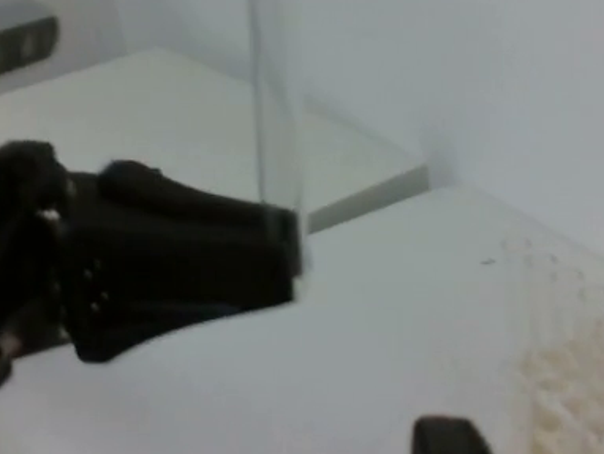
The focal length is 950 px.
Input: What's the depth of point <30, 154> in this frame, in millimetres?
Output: Close to 318 mm.
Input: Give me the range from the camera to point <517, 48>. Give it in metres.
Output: It's 0.760 m away.
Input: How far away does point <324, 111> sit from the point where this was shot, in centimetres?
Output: Estimated at 102.3 cm.
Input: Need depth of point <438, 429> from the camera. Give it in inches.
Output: That's 4.4 in.
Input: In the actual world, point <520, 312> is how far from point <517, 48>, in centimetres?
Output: roughly 20.6 cm
